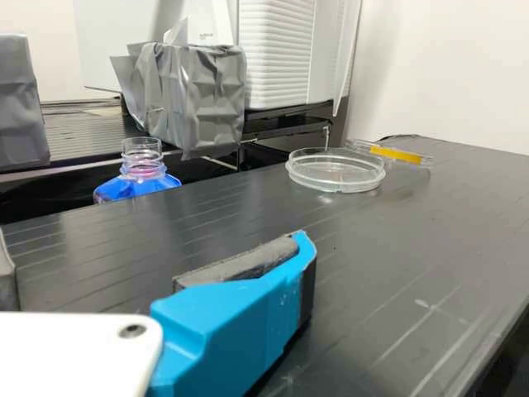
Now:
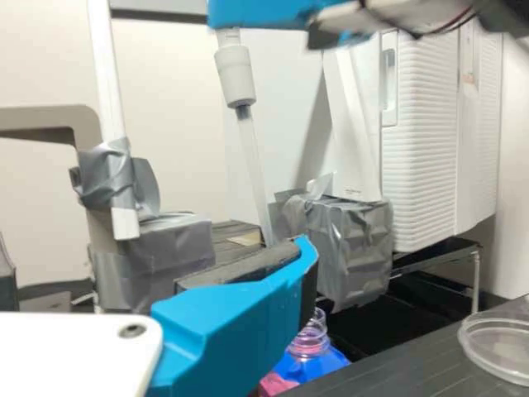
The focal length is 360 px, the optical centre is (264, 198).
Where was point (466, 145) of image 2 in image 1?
[324, 13]
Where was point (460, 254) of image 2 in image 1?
[313, 127]
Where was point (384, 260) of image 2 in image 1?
[237, 115]
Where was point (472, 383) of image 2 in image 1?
[286, 191]
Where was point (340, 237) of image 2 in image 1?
[188, 80]
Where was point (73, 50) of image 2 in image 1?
out of view
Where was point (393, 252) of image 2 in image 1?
[247, 110]
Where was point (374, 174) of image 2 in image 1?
[227, 16]
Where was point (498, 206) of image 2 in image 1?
[352, 89]
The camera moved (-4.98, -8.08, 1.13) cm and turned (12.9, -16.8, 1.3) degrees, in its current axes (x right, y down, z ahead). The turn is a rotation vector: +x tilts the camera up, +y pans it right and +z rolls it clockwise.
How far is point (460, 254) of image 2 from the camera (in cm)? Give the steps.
Same point in image 1: (313, 127)
Lens distortion: small
With the camera's turn undone = (313, 127) rotated by (-12.9, 16.8, -1.3) degrees = (426, 205)
Disparity in y = 205 - 254 = -49 px
Pixels from centre = 205 - 198 = 7 px
Depth = (focal length * move down - pixels from centre * move ahead) / disparity = (360 * (-8.08) - 7 * 1.13) / (-49) = (-2908.8 - 7.91) / (-49) = -2916.71 / (-49) = 59.5 cm
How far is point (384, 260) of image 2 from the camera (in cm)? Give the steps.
Same point in image 1: (237, 115)
Lens distortion: small
With the camera's turn undone = (237, 115) rotated by (-12.9, 16.8, -1.3) degrees = (343, 197)
Disparity in y = 197 - 260 = -63 px
Pixels from centre = 197 - 198 = -1 px
Depth = (focal length * move down - pixels from centre * move ahead) / disparity = (360 * (-8.08) - (-1) * 1.13) / (-63) = (-2908.8 - (-1.13)) / (-63) = -2907.67 / (-63) = 46.2 cm
